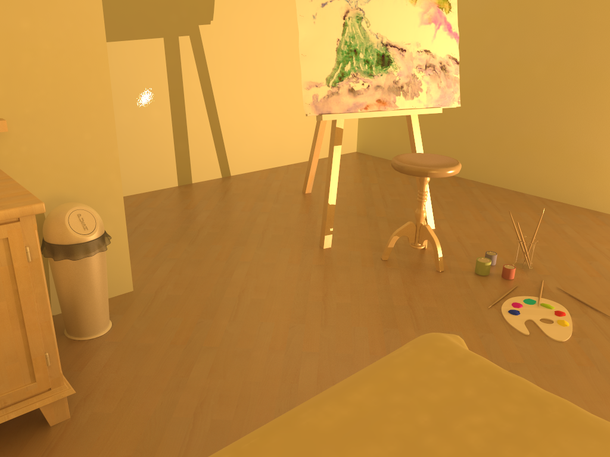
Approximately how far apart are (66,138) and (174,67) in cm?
188

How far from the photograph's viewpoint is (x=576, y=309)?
7.85 feet

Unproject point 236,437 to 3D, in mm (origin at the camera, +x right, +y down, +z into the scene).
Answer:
(-210, 636, 1609)

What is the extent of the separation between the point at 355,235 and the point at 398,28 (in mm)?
1198

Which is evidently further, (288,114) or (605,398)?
(288,114)

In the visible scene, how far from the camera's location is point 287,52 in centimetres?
440

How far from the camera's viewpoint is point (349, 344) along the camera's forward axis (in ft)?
6.86

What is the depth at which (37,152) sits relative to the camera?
2024mm

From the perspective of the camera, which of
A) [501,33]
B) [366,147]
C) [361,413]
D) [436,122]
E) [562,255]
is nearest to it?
[361,413]

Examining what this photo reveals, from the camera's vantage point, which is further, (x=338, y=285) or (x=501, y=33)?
(x=501, y=33)

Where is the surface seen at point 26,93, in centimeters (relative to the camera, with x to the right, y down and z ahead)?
(-102, -50, 194)

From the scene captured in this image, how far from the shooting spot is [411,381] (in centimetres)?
120

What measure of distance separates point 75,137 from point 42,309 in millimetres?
853

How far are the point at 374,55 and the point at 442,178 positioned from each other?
182 centimetres

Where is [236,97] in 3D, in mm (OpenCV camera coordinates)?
(-546, -1038, 4194)

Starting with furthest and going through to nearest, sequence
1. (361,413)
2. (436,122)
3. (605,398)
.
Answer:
1. (436,122)
2. (605,398)
3. (361,413)

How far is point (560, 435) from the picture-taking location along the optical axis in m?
1.05

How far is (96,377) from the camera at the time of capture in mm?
1864

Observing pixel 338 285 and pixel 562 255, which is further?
pixel 562 255

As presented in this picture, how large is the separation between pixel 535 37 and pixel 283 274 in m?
2.60

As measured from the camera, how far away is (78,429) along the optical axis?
162 centimetres

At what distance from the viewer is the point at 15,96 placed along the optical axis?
1.92m

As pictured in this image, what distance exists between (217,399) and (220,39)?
9.76 ft
